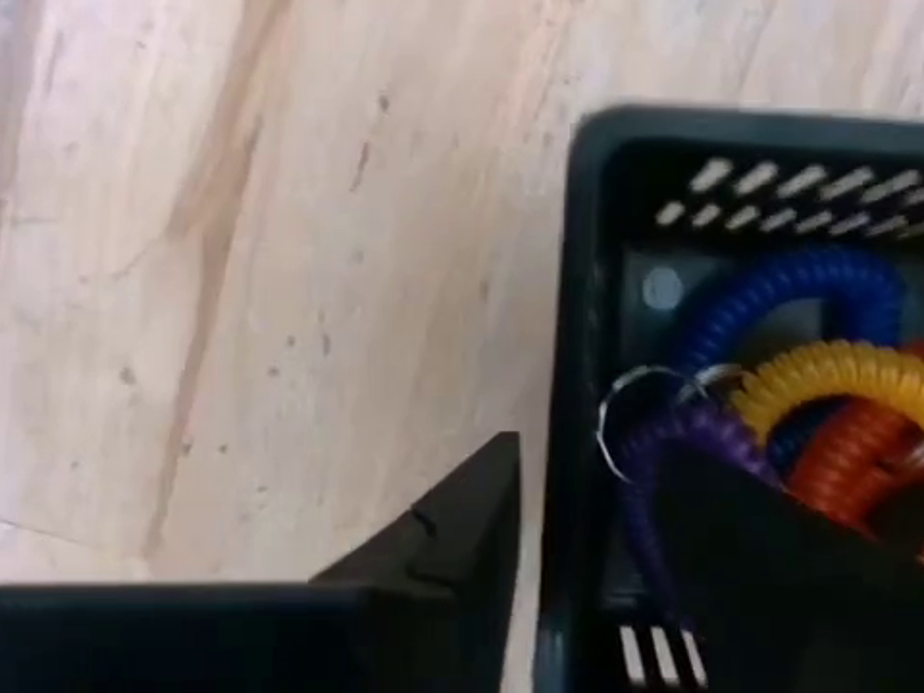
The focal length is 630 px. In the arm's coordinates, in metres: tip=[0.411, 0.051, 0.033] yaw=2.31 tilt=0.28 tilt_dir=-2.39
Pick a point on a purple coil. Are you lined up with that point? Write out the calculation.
Purple coil: pixel (697, 424)
Where the gripper would land: (587, 455)
Offset right in the picture: about 0.022 m
Offset up in the picture: about 0.005 m
Picture right, in the arm's axes = (cos(yaw), sin(yaw)) = (cos(2.31), sin(2.31)) = (-0.674, 0.739)
Picture up, in the arm's axes = (-sin(yaw), cos(yaw)) = (-0.739, -0.674)
Move = offset right * picture right + offset up * picture up = 0.022 * (-0.674, 0.739) + 0.005 * (-0.739, -0.674) = (-0.019, 0.013) m
Goal = tip + move = (0.411, 0.051) + (-0.019, 0.013) = (0.392, 0.064) m
Length of the move = sqrt((-0.019)^2 + 0.013^2) = 0.023 m
Lined up (within 0.02 m)? 0.023 >= 0.02, so no
